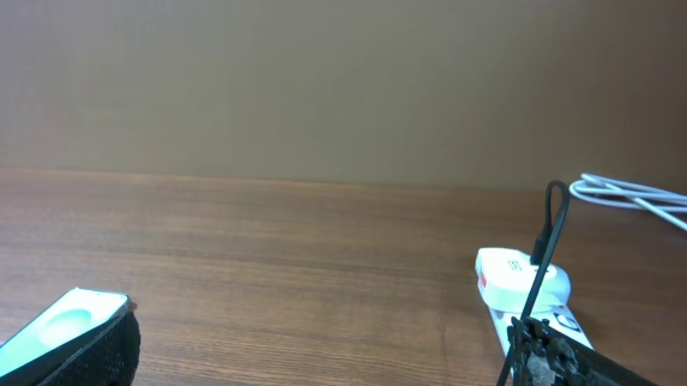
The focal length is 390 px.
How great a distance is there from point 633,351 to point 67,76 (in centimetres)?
80.4

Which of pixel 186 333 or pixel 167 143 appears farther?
pixel 167 143

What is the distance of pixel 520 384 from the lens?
9.3 centimetres

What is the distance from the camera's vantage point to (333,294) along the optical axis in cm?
39.2

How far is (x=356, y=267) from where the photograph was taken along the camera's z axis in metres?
0.434

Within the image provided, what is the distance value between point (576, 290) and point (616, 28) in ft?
1.192

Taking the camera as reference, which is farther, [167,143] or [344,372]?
[167,143]

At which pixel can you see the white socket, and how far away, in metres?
(523,283), 0.328 metres

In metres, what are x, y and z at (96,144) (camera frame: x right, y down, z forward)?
(-0.425, -0.084, 0.648)

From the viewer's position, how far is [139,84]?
0.600 meters

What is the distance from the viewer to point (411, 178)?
25.14 inches

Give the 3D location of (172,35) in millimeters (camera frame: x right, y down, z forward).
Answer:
(-255, -235, 565)

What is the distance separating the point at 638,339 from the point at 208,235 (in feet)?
1.503

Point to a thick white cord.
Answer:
[655,200]

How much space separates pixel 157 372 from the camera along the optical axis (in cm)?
29.8

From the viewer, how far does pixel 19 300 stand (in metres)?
0.366

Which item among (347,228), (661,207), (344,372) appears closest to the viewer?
(344,372)

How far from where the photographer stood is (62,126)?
0.638 meters

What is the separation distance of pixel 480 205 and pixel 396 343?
31.5 centimetres
